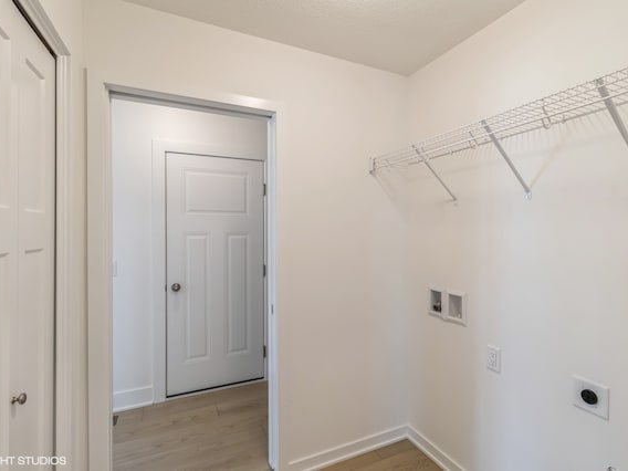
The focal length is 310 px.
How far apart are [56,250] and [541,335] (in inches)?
78.6

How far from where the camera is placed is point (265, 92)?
1731mm

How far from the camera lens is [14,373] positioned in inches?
37.9

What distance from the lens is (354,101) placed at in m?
1.95

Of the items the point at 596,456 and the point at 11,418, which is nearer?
the point at 11,418

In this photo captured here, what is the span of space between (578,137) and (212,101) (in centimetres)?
164

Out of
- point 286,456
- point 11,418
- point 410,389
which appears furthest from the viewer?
point 410,389

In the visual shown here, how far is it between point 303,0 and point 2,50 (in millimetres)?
1115

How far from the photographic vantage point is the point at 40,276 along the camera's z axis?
1.12 m

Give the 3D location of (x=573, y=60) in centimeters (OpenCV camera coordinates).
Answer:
(104, -70, 120)

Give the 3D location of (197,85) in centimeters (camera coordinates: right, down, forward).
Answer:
(-58, -75, 159)

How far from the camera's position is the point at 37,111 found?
1108 mm

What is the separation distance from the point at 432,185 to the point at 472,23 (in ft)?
2.75

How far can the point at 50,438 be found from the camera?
119 centimetres

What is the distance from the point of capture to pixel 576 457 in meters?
1.19

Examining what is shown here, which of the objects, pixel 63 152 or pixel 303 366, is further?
pixel 303 366

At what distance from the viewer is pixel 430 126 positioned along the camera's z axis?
6.25 feet

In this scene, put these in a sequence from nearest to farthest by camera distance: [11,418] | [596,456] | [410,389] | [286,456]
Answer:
[11,418]
[596,456]
[286,456]
[410,389]

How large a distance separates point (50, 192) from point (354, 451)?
81.6 inches

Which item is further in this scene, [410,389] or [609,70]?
[410,389]

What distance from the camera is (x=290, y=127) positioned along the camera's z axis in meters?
1.77

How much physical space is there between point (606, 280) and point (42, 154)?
208 cm

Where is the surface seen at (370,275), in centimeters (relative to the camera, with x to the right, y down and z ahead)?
(37, 26, 200)
